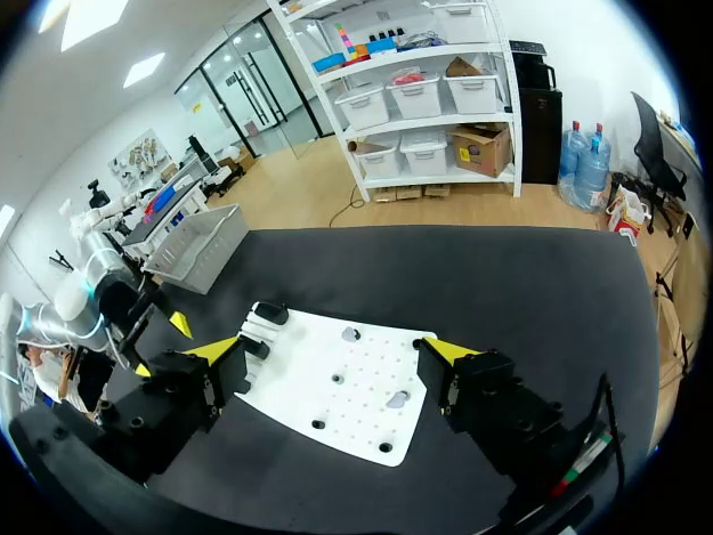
Is the point at (341, 379) further away from the camera than the point at (379, 162)?

nope

Camera distance of the point at (395, 106)?

128.4 cm

The point at (504, 124) to the point at (535, 183), how far?

52.8 cm

Okay, the point at (342, 246) versus the point at (504, 124): which one's closer to the camera?

the point at (342, 246)

